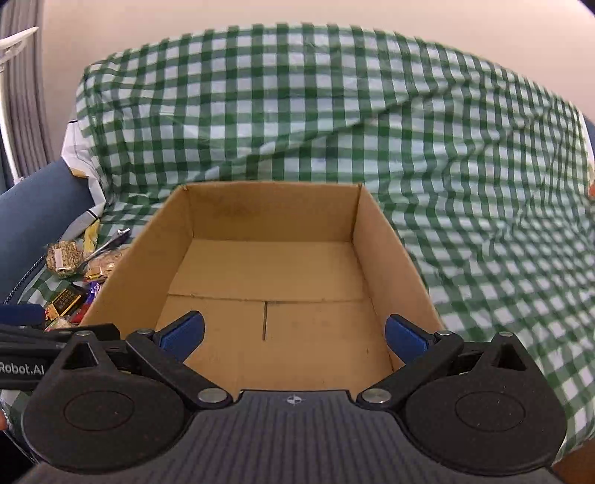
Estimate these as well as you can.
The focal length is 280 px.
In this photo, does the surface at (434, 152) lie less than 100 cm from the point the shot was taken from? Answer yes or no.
Yes.

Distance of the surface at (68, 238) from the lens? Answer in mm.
It's about 451 mm away.

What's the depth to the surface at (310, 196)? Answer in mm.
Somewhere near 415 mm.

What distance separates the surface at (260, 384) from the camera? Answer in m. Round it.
I'd estimate 0.26 m.

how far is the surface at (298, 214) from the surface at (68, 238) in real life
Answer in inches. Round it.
About 19 in apart.

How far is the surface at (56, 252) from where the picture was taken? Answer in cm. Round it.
About 39 cm.

